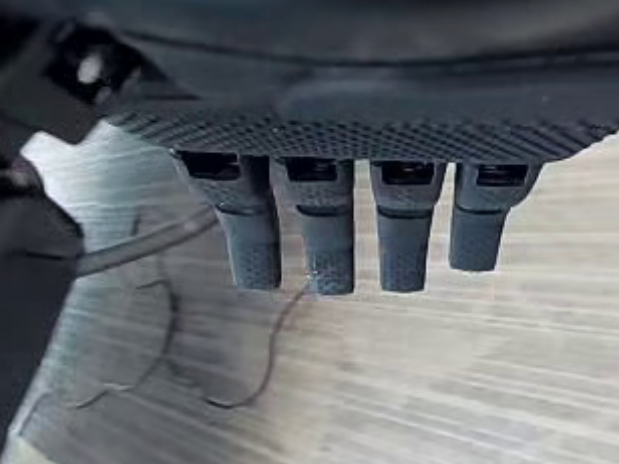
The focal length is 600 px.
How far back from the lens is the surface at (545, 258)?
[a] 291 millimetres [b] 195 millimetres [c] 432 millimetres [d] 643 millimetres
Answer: d
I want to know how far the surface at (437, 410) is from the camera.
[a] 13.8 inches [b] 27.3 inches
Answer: b
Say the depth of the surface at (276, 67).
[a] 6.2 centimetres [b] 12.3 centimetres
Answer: a
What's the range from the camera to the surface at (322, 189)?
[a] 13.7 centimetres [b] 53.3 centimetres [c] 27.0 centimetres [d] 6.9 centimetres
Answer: a
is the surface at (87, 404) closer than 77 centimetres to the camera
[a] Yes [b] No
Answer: b
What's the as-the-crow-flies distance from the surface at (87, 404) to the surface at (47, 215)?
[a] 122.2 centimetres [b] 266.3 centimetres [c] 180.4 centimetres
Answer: a
